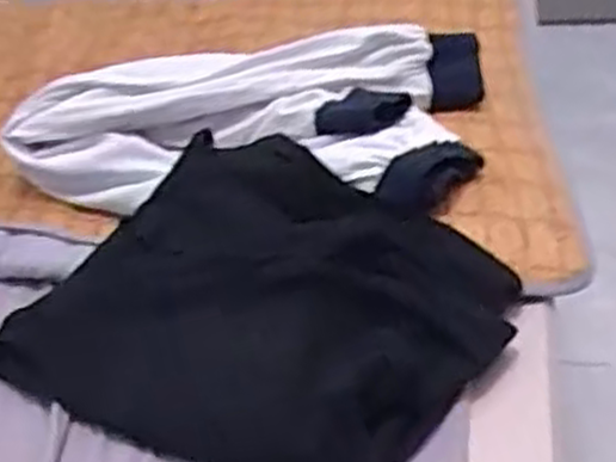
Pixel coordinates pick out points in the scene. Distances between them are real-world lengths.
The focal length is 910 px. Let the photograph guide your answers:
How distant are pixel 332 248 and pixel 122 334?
0.176 metres

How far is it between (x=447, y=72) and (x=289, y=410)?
19.30 inches

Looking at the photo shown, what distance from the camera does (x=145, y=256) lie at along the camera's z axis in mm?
726

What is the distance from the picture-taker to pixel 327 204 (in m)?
0.743

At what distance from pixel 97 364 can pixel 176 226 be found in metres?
0.133

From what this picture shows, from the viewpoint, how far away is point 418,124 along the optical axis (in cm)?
84.8

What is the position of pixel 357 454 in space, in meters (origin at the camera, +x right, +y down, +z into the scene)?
(0.033, 0.148, 0.596)

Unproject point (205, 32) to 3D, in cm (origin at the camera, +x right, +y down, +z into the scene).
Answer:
(-13.2, -25.5, 117.8)

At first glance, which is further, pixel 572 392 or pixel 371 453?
pixel 572 392

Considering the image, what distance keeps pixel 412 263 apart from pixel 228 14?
21.68 inches

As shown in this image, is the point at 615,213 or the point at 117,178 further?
the point at 615,213

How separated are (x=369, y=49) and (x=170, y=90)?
0.207 metres

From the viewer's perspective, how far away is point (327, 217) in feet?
2.400

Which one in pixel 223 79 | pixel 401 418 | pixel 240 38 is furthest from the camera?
pixel 240 38

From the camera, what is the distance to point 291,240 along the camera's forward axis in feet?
2.372

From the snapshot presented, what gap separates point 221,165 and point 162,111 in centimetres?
8.2

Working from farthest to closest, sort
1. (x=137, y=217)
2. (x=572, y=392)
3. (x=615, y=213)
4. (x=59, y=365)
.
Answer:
(x=615, y=213) → (x=572, y=392) → (x=137, y=217) → (x=59, y=365)

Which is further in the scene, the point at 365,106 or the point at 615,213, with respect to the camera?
the point at 615,213

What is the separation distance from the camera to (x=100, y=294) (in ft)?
2.334

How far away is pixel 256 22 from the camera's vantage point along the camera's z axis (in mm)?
1086

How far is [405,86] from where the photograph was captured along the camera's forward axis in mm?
916

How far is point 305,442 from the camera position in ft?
1.902

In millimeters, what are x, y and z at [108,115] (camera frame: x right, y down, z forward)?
(-184, -106, 838)
